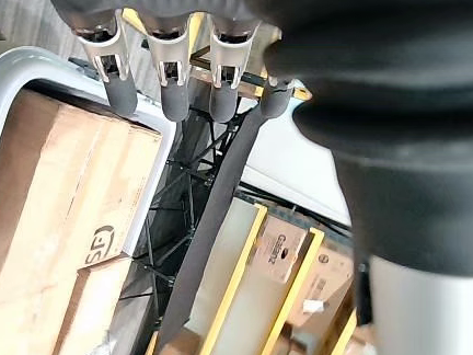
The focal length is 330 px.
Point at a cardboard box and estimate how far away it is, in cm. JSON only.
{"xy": [48, 136], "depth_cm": 34.2}
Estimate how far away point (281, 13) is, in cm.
6.1
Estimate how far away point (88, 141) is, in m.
0.406
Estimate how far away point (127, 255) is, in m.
0.641
